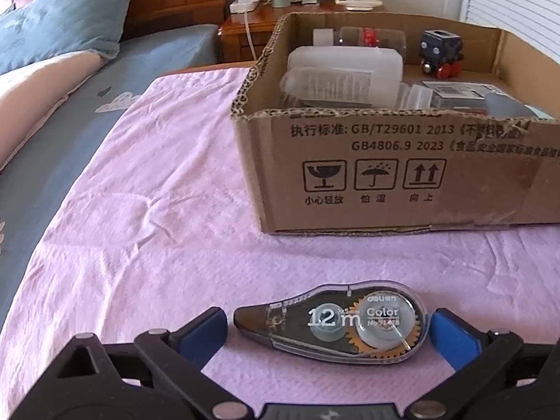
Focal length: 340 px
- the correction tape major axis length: 8.4 centimetres
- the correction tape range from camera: 13.6 centimetres
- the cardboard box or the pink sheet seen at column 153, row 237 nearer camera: the cardboard box
